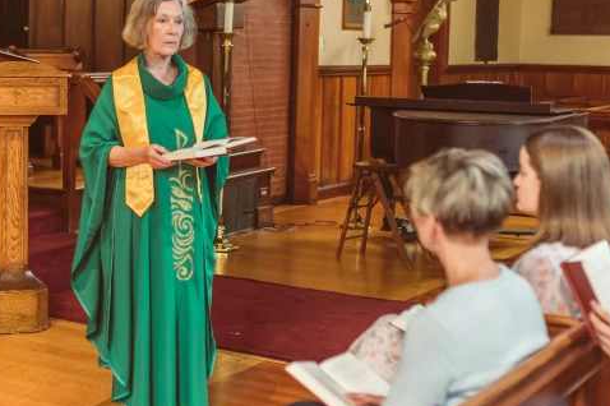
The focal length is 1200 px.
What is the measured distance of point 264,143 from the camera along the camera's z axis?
32.3 ft

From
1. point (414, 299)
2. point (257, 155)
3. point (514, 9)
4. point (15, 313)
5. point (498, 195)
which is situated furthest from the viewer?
point (514, 9)

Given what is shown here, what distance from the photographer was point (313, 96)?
10226 mm

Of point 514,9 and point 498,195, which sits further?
point 514,9

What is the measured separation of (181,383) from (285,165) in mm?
6091

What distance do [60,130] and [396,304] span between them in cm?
363

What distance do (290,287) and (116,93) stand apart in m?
2.87

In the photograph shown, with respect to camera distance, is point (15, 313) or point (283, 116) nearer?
point (15, 313)

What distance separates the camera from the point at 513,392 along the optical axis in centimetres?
234

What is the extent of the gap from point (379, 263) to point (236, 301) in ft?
5.15

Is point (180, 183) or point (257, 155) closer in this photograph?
point (180, 183)

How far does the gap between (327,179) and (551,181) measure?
8254mm

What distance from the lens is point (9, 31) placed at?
38.9 ft

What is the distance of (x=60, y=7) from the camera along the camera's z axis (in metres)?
11.2

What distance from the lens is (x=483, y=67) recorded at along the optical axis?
1438 centimetres

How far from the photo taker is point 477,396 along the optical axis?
2235mm

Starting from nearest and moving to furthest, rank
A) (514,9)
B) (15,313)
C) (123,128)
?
(123,128)
(15,313)
(514,9)

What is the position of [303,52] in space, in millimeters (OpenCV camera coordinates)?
(-16, -1251, 10042)

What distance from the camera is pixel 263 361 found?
536 cm

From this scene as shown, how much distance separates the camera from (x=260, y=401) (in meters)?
4.75

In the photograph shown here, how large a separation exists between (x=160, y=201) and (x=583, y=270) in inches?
80.3

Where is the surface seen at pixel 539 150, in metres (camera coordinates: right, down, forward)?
(0.55, -0.13, 2.84)

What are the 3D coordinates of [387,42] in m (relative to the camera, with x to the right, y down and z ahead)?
(0.82, -1.59, 11.93)
